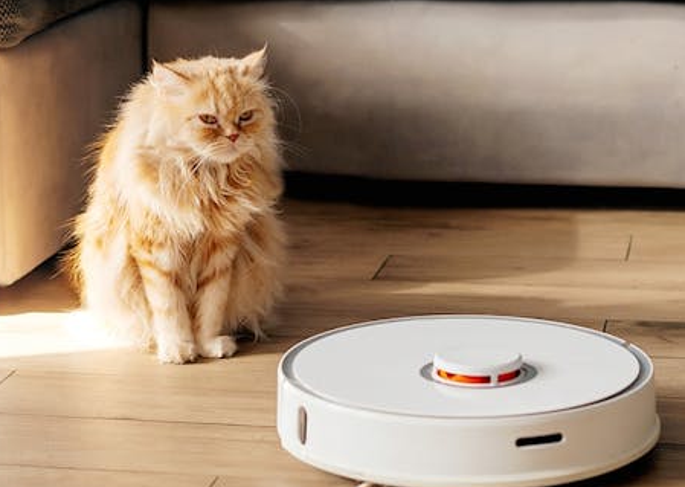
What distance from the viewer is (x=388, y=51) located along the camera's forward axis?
8.57 ft

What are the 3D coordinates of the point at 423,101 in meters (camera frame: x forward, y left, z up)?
(2.62, -0.14, 0.25)

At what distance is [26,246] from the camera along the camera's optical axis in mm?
2195

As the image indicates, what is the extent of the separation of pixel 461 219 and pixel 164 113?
33.9 inches

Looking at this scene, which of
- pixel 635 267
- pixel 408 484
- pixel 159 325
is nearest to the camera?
pixel 408 484

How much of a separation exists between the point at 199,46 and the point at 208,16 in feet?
0.19

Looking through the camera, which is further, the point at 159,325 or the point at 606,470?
the point at 159,325

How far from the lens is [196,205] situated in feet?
6.34

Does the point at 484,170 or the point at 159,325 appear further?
the point at 484,170

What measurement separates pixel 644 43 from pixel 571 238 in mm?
351

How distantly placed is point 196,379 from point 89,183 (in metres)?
0.65

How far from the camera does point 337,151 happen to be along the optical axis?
8.84 ft

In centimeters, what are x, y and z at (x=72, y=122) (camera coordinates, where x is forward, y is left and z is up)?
(237, 42, 19)

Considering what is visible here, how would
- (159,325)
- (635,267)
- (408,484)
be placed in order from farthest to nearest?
1. (635,267)
2. (159,325)
3. (408,484)

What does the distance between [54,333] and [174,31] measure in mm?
819

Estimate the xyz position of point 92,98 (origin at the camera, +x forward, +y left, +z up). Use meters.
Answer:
(2.47, 0.41, 0.24)

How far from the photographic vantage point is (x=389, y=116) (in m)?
2.64

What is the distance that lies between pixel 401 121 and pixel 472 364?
1146mm

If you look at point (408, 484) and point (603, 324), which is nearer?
point (408, 484)

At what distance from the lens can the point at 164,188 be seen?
1922 mm

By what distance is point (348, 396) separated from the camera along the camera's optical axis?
153 cm

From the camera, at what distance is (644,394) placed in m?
1.54

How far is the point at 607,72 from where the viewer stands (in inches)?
99.9
